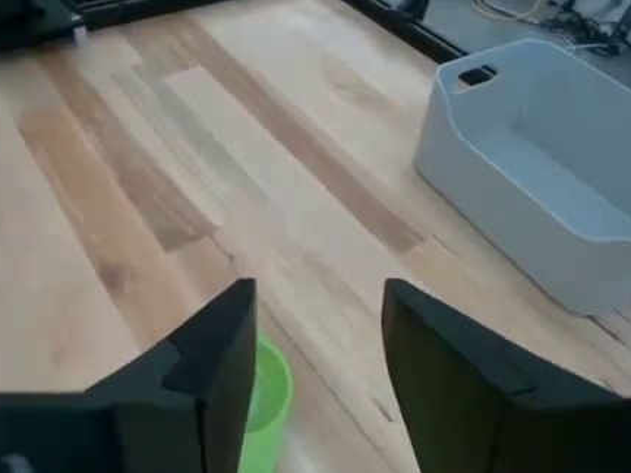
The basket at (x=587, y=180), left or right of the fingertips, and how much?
248 mm right

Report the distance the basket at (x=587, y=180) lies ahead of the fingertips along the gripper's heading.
287 mm

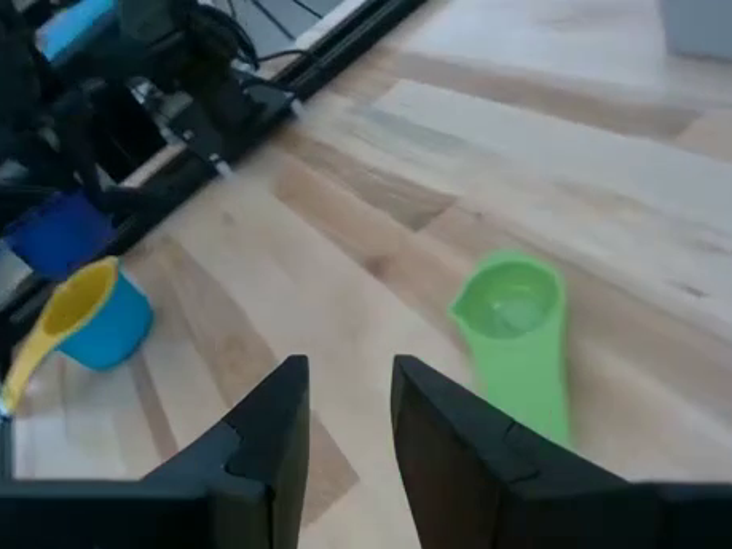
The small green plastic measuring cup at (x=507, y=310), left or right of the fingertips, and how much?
96 mm right

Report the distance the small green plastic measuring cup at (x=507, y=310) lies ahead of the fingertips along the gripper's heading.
158 mm

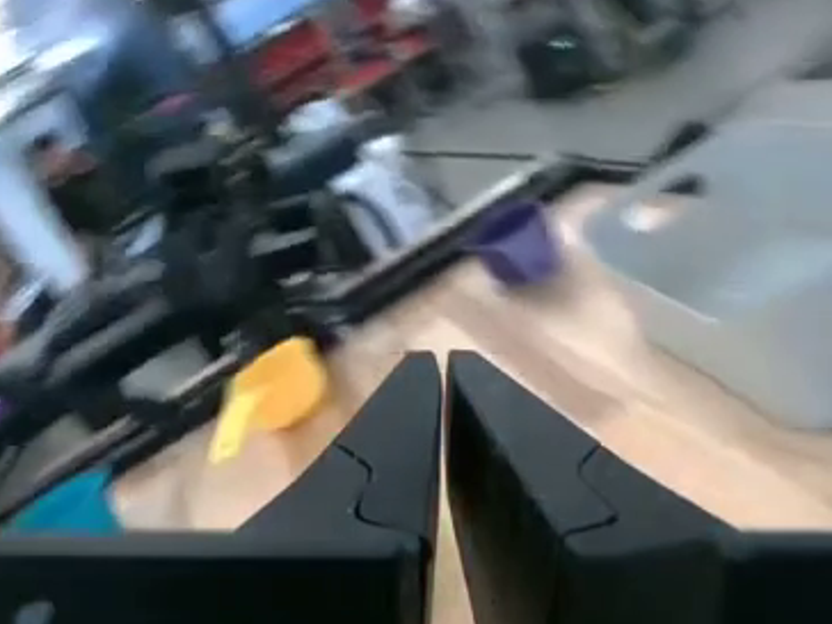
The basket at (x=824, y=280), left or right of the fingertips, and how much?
170 mm right

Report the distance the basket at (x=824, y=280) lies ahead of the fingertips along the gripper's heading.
182 mm

